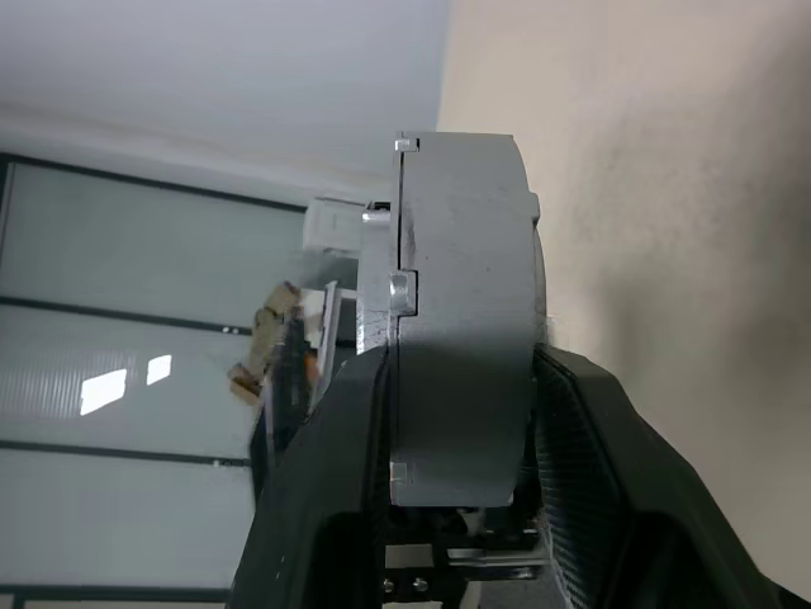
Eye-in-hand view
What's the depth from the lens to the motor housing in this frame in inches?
3.5

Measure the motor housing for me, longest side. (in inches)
3.1

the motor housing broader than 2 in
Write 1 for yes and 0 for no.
0

